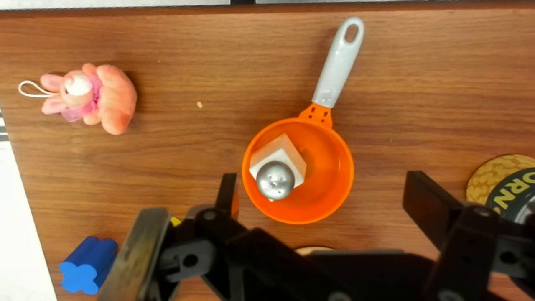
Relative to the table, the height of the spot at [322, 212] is 3 cm.
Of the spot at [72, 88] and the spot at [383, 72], the spot at [383, 72] is lower.
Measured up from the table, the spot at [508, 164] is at 2 cm.
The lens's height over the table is 26 cm.
